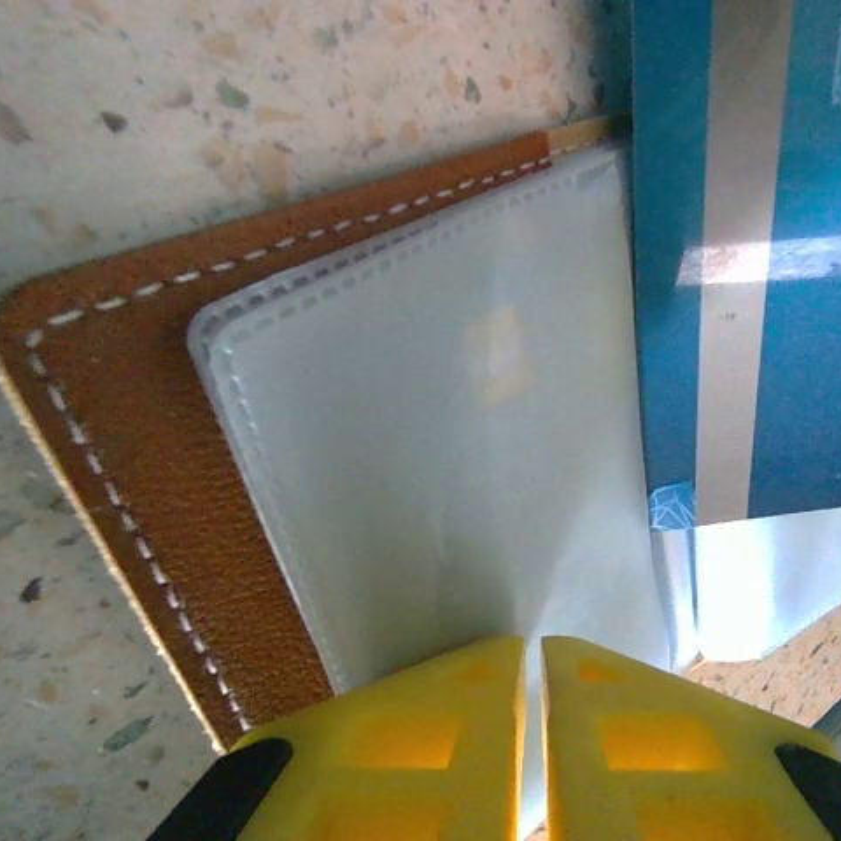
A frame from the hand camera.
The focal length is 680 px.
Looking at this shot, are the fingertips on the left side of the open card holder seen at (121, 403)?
no
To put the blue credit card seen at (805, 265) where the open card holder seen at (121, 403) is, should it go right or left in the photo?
left
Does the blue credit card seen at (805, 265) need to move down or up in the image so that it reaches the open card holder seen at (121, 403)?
down
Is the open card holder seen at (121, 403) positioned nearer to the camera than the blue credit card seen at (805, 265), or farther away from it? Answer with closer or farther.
closer
